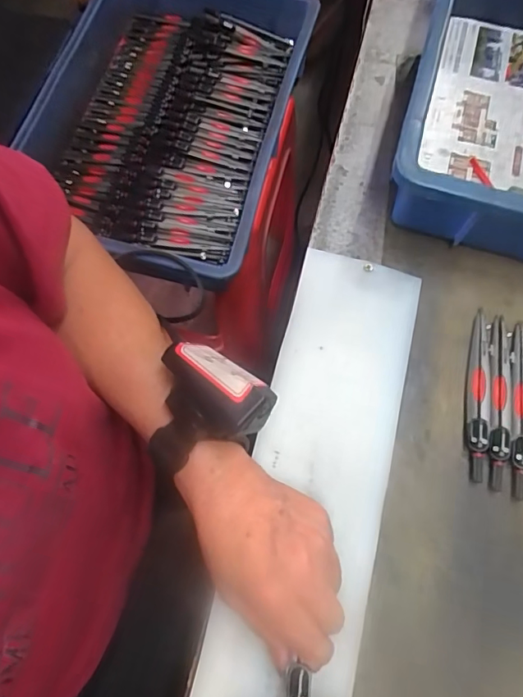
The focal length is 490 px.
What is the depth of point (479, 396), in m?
0.348
